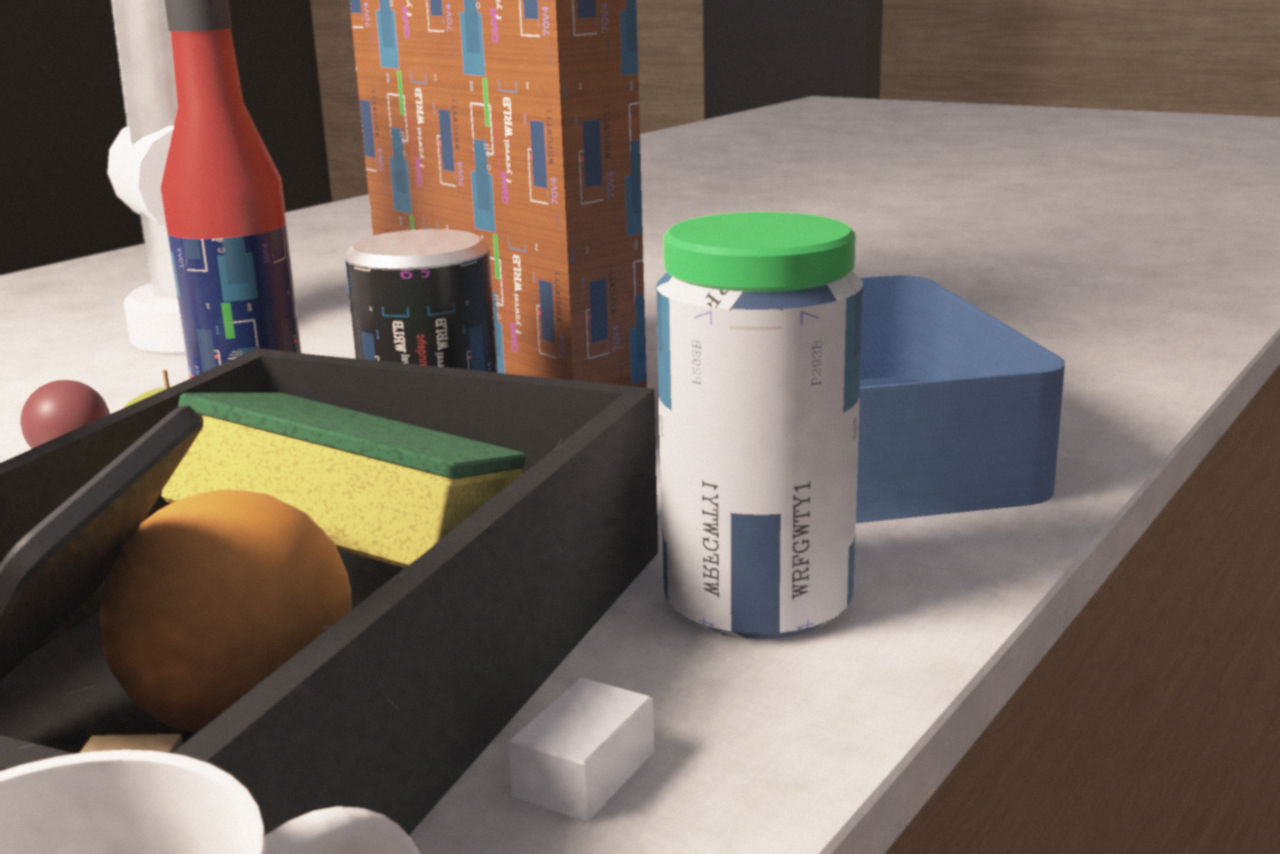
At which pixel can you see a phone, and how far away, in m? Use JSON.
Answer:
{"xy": [85, 537], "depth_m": 0.348}

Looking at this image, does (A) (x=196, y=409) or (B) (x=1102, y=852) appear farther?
(B) (x=1102, y=852)

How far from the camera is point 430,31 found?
2.281ft

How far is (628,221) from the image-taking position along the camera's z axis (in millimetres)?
678

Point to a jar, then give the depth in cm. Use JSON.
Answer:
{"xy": [759, 420], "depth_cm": 46.7}

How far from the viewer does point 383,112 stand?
2.457 feet

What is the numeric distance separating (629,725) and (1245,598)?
7.326 ft

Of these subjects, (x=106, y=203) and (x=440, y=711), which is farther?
(x=106, y=203)

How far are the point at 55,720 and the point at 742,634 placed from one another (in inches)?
9.64

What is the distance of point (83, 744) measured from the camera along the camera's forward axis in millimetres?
442

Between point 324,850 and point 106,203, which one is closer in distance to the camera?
point 324,850

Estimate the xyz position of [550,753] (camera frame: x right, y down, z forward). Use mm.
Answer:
(-27, 98, 400)

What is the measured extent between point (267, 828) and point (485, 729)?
115 mm

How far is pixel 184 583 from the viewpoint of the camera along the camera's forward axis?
1.323 feet

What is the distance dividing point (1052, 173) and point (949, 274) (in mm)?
492

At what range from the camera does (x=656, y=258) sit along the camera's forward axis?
1115mm

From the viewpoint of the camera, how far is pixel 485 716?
43.5 cm

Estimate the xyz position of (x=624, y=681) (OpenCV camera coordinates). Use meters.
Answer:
(-0.006, 0.092, 0.478)

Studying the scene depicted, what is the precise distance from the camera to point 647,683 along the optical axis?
18.76 inches
